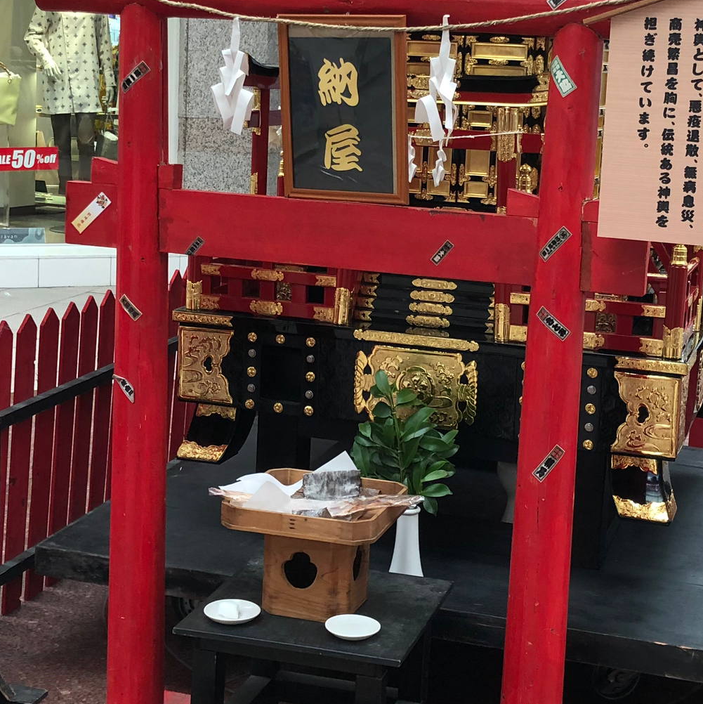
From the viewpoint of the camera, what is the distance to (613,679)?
164 inches

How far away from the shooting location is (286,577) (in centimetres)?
339

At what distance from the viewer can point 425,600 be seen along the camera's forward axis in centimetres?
353

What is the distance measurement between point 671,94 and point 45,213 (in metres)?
8.80

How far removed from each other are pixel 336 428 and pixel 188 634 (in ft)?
5.23

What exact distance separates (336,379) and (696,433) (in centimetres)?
230

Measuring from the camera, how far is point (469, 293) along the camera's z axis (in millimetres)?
4507

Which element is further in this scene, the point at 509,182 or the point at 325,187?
the point at 509,182

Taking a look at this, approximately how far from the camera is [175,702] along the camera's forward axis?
393 cm

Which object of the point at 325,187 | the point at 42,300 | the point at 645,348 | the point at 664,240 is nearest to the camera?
the point at 664,240

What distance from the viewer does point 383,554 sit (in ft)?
14.7

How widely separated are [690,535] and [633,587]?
618 mm

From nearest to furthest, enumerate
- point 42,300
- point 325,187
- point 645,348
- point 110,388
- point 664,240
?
point 664,240, point 325,187, point 645,348, point 110,388, point 42,300

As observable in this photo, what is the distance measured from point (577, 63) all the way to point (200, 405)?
89.7 inches

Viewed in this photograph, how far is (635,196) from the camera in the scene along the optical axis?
2826 mm

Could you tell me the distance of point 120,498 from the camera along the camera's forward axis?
11.8 ft

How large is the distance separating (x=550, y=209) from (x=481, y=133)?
4.63 feet

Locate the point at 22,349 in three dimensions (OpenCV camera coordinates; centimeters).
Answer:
(-115, -1, 456)

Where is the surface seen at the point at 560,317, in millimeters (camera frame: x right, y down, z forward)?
(510, -85, 3156)

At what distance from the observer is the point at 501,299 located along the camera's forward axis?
443 cm

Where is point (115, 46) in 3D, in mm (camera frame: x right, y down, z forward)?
(-2070, -2678, 11358)

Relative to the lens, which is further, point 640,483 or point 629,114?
point 640,483
